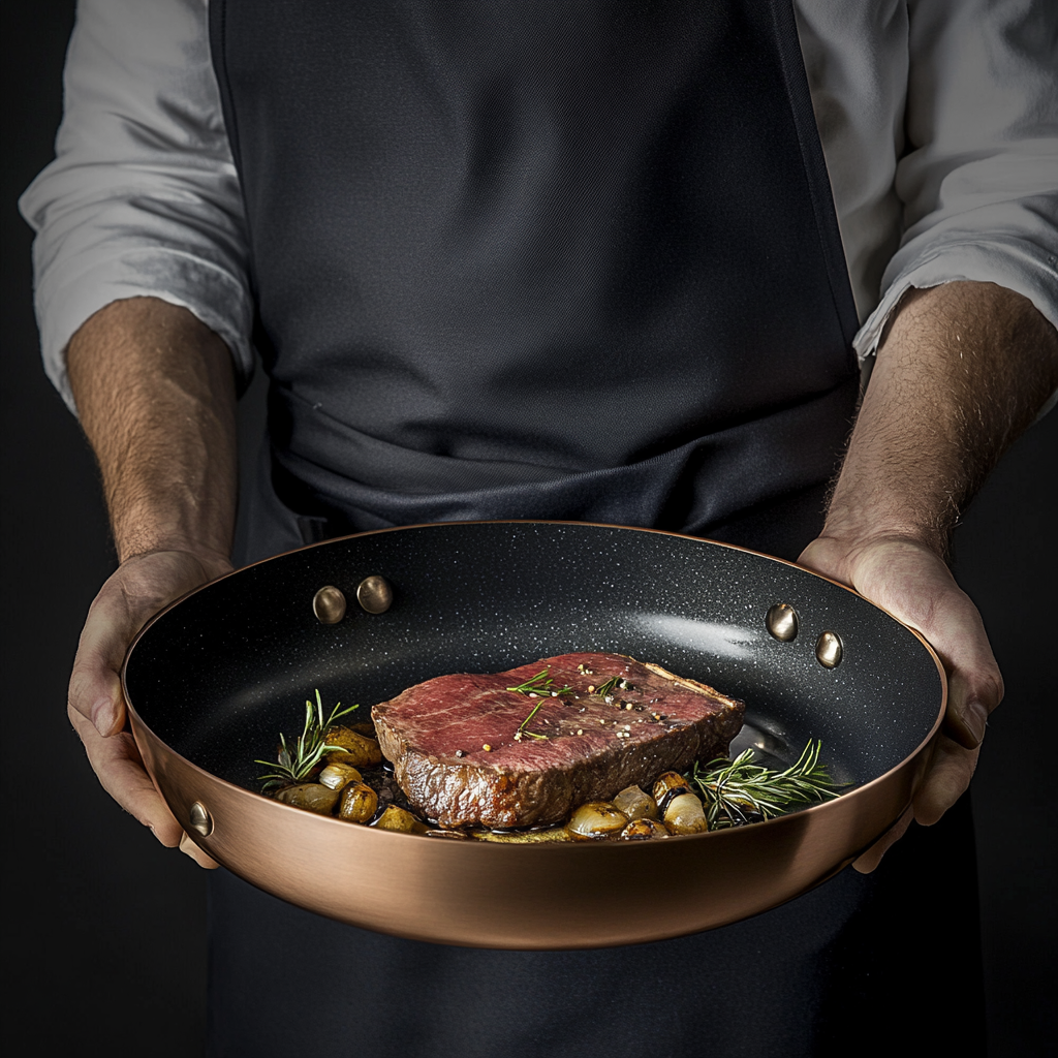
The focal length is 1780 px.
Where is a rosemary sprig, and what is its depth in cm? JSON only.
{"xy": [760, 786], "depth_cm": 71.0}
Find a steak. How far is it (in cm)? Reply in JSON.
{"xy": [546, 736], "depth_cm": 74.6}
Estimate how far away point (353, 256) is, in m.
0.838
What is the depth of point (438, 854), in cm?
57.3
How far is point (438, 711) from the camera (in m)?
0.748
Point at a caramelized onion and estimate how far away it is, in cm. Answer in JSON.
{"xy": [596, 821], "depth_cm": 70.9}
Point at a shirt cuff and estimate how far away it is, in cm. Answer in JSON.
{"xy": [144, 282], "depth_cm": 87.6}
